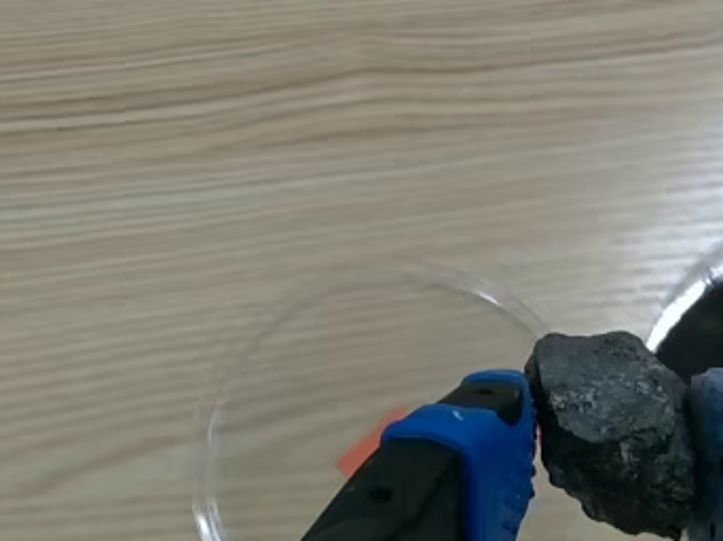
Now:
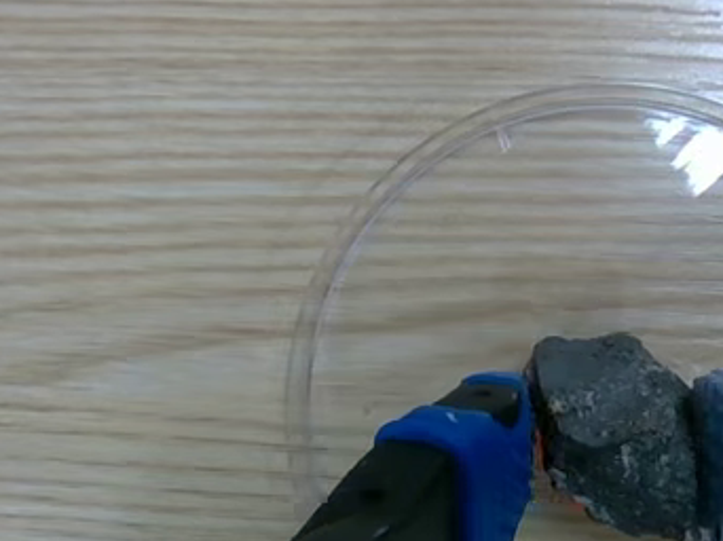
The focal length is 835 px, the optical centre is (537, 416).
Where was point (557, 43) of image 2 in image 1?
[350, 248]
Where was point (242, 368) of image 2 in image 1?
[171, 463]
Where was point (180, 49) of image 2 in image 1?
[129, 284]
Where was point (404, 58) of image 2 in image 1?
[262, 269]
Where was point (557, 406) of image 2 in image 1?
moved
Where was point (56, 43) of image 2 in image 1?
[56, 292]
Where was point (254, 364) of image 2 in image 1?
[179, 459]
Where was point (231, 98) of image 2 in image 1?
[160, 306]
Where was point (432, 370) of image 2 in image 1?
[292, 445]
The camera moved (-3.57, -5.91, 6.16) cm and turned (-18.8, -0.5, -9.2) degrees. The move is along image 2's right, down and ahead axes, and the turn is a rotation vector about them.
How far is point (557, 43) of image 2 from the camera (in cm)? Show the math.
Same point in image 1: (350, 248)
Lens distortion: small
With the camera's turn undone = (350, 248) rotated by (18.8, 0.5, 9.2) degrees = (389, -101)
Disparity in x = 389 - 557 = -168 px
Pixels from centre = 389 - 537 = -148 px
Depth = (focal length × move right - pixels from centre × move ahead) / disparity = (835 × (-3.57) - (-148) × 6.16) / (-168) = (-2980.95 - (-911.68)) / (-168) = -2069.27 / (-168) = 12.3 cm
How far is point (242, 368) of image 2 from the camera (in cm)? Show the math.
Same point in image 1: (171, 463)
Lens distortion: small
With the camera's turn undone = (171, 463) rotated by (18.8, 0.5, 9.2) degrees = (182, 122)
Disparity in y = 122 - 368 = -246 px
Pixels from centre = 122 - 416 = -294 px
Depth = (focal length × move down - pixels from centre × move ahead) / disparity = (835 × (-5.91) - (-294) × 6.16) / (-246) = (-4934.85 - (-1811.04)) / (-246) = -3123.81 / (-246) = 12.7 cm
